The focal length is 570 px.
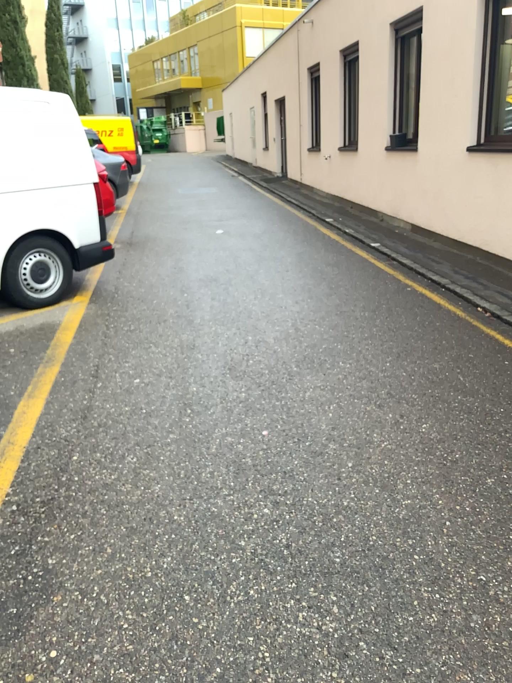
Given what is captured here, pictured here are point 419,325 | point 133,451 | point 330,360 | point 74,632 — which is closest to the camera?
point 74,632

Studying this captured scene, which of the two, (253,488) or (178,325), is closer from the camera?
(253,488)

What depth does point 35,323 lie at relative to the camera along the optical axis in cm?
477

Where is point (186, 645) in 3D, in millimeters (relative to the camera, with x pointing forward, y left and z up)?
(1789, 213, -974)

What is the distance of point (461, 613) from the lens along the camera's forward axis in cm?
189

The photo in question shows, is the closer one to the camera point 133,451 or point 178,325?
point 133,451

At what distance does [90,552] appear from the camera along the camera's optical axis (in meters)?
2.18

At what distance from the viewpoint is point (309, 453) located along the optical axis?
284cm

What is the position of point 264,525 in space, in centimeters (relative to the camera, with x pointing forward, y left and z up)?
(232, -4, -78)

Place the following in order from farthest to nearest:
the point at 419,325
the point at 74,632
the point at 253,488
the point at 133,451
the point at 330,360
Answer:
the point at 419,325, the point at 330,360, the point at 133,451, the point at 253,488, the point at 74,632

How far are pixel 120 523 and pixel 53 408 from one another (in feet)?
4.08

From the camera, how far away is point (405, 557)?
6.99ft

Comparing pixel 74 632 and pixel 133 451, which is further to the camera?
pixel 133 451

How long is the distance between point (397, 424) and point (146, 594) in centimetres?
167

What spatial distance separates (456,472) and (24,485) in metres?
1.99

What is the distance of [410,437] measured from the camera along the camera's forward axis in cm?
298

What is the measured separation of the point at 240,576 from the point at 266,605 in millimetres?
163

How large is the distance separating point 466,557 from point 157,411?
71.8 inches

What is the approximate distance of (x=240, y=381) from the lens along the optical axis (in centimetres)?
365

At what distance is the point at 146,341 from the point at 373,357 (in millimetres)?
1701

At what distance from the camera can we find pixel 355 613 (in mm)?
1896

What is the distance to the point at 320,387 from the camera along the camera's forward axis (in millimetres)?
3574

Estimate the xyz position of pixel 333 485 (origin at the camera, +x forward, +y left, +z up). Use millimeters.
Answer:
(2578, -353, -683)
